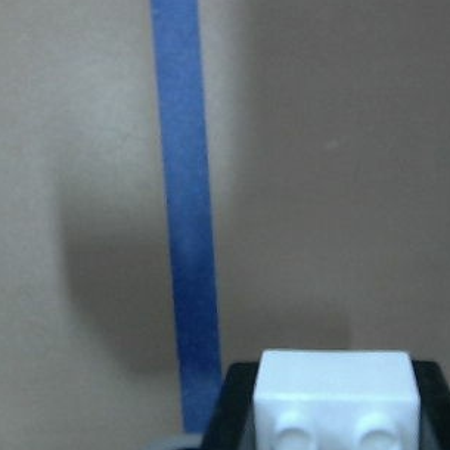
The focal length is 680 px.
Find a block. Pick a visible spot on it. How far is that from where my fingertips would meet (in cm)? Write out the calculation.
Where the fingertips would meet: at (337, 395), depth ≈ 16.0 cm
Block: at (337, 413), depth ≈ 13.0 cm
Ahead = object depth - fingertip depth = 13.0 - 16.0 = -3.0 cm
Right of the fingertips ≈ -0.2 cm
Down from the fingertips ≈ -0.7 cm
Straight-line distance = √(ahead² + right² + down²) = √((-3.0)² + (-0.2)² + (-0.7)²) = 3.1 cm
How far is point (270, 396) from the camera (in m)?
0.131
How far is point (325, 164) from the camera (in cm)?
16.1
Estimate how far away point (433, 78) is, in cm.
15.9
